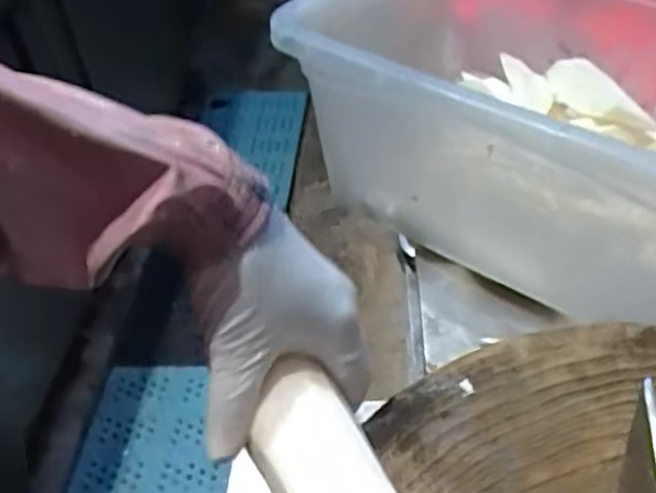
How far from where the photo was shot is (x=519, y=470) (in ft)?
1.208

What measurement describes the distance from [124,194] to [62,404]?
1.295m

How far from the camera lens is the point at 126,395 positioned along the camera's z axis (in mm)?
1495

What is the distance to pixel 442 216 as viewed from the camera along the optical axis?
0.566 metres

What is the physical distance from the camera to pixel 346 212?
75.00 inches

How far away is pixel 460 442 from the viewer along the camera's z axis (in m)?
0.382

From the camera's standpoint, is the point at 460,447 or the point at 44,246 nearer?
the point at 44,246

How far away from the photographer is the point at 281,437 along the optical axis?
352mm

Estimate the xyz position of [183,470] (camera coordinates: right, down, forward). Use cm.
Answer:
(-26.5, 41.4, 136.7)

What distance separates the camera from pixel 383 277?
1.624m

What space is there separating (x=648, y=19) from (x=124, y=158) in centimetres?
46.8

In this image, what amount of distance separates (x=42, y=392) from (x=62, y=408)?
55 millimetres

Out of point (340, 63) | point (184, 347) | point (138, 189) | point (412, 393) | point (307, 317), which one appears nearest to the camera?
point (138, 189)

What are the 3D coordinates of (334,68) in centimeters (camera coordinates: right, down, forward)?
(0.6, -12.3, 51.6)

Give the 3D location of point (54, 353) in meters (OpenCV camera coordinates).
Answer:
(-0.555, 0.219, 1.549)

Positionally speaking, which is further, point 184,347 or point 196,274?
point 184,347

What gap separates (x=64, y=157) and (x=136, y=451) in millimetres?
1190

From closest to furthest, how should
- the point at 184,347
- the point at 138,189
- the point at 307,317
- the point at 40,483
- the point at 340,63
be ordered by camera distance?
the point at 138,189 → the point at 307,317 → the point at 340,63 → the point at 40,483 → the point at 184,347

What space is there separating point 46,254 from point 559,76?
0.469 m

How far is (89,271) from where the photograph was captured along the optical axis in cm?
34.7

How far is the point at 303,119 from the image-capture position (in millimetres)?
2179

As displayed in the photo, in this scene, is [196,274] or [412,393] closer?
[196,274]

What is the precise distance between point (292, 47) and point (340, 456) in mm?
306
